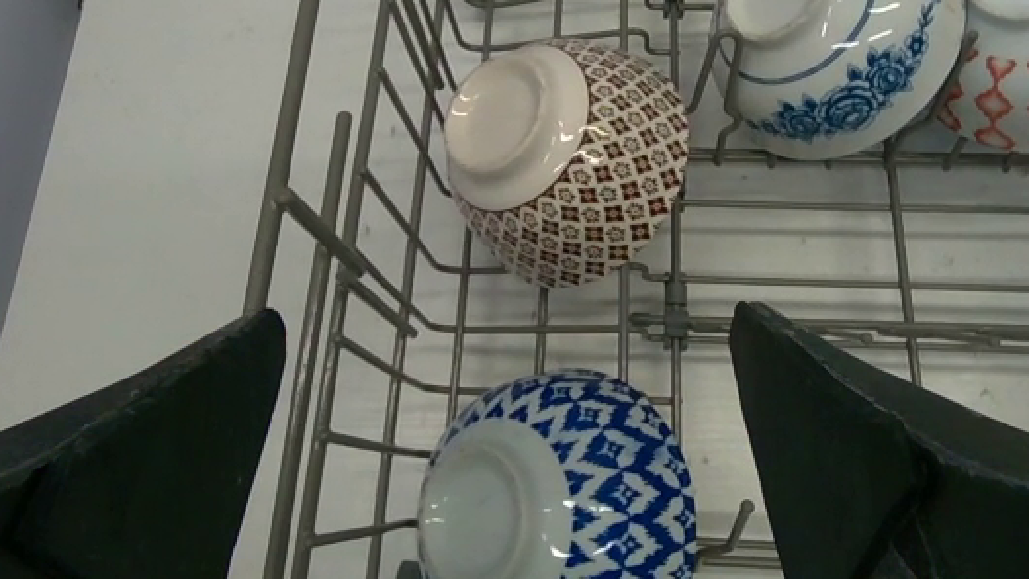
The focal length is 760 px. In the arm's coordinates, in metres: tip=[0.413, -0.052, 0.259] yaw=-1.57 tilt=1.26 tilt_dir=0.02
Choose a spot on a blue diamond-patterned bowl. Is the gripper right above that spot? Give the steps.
Blue diamond-patterned bowl: pixel (558, 497)
Going straight down, the gripper lands at: (552, 406)
Offset right in the image ≈ 0.002 m
Offset up in the image ≈ -0.029 m
Image right, in the arm's axes = (cos(yaw), sin(yaw)) = (cos(-1.57), sin(-1.57)) = (0.001, -1.000)
Image up, in the arm's axes = (-sin(yaw), cos(yaw)) = (1.000, 0.001)
Move = offset right × image right + offset up × image up = 0.002 × (0.001, -1.000) + (-0.029) × (1.000, 0.001) = (-0.029, -0.002) m
Target = tip + move = (0.413, -0.052) + (-0.029, -0.002) = (0.384, -0.054) m
Distance to move = √((-0.029)² + (-0.002)²) = 0.029 m
Lined up (within 0.02 m)? 0.029 ≥ 0.02, so no
